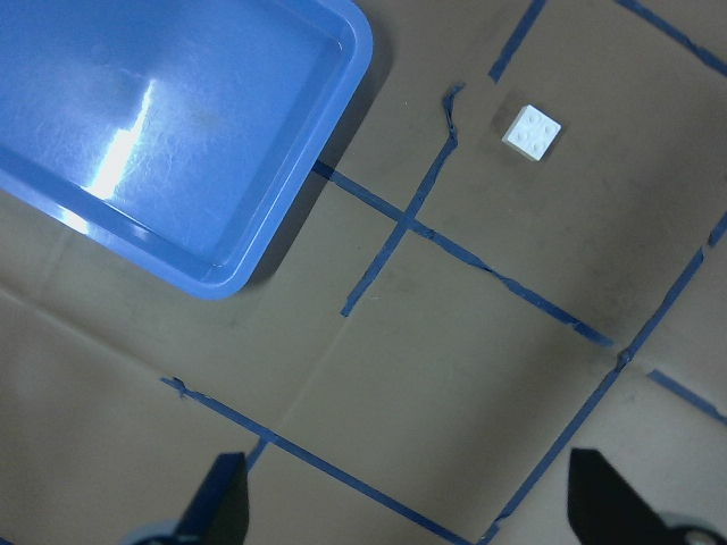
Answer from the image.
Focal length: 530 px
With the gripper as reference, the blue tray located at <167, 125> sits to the left.
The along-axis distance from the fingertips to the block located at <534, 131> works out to 27.9 centimeters.
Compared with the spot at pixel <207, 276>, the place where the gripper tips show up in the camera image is lower.
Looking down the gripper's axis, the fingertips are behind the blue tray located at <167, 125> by 30.0 centimeters.
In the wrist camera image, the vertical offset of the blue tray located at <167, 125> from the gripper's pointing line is 14.9 centimeters up.
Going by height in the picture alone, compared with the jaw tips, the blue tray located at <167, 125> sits higher.
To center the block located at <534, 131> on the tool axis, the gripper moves 12.2 centimeters to the right and 14.1 centimeters up.
